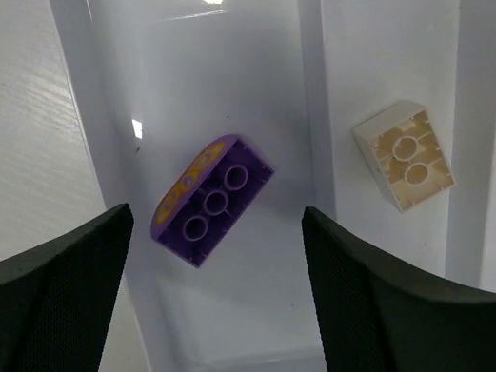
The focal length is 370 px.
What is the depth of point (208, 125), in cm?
19.6
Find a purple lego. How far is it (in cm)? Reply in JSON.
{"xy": [212, 200], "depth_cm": 17.7}
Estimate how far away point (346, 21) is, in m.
0.180
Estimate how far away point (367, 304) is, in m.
0.081
